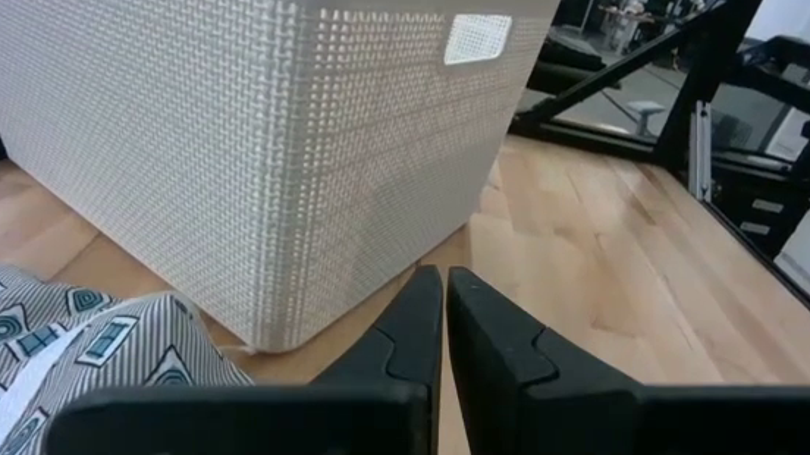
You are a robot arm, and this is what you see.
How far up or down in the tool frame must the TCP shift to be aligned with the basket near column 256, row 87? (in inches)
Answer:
1.4in up
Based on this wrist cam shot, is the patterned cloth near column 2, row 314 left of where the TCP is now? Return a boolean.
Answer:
true
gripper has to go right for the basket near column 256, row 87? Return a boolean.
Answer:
false
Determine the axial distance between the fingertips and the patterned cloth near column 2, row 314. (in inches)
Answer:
2.2in
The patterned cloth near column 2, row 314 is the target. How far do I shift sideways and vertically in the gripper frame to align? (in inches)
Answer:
6.3in left; 1.7in down
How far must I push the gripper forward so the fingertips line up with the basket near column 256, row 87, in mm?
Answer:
76mm
